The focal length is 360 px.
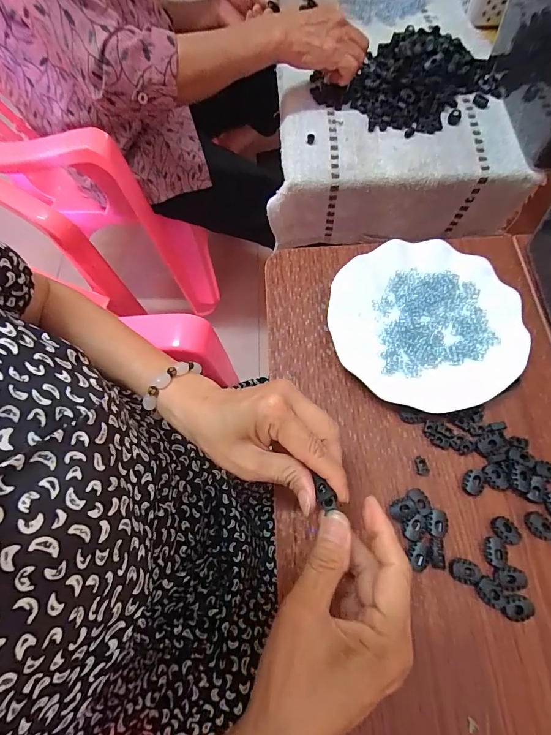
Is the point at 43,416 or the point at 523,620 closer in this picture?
the point at 43,416

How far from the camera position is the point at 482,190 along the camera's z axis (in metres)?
0.503

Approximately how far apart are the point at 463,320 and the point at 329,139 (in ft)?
1.089

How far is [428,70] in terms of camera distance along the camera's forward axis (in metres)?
0.495

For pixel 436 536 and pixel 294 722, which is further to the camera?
pixel 436 536

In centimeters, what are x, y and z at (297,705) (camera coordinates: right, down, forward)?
(1.1, 16.9, 18.0)

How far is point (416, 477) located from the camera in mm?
325

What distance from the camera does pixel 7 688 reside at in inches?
6.11

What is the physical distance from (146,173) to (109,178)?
0.067 metres

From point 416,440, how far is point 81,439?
0.910 feet

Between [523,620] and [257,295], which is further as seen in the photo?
[257,295]

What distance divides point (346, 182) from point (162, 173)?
0.324 m

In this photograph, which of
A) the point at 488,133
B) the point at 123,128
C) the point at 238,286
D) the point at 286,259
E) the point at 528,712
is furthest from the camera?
the point at 238,286

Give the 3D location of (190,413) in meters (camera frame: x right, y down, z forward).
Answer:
(-0.065, 0.035, 0.274)

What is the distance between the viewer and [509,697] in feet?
0.862

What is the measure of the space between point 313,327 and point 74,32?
1.433 feet

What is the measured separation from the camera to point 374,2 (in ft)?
2.018

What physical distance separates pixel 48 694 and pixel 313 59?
0.671m

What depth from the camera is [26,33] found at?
483 millimetres

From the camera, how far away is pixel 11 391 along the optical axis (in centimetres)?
18.9

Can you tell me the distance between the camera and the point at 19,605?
0.166m

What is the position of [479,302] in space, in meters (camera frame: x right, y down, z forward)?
(0.209, -0.066, 0.369)

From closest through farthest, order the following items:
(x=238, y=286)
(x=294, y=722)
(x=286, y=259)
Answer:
(x=294, y=722), (x=286, y=259), (x=238, y=286)
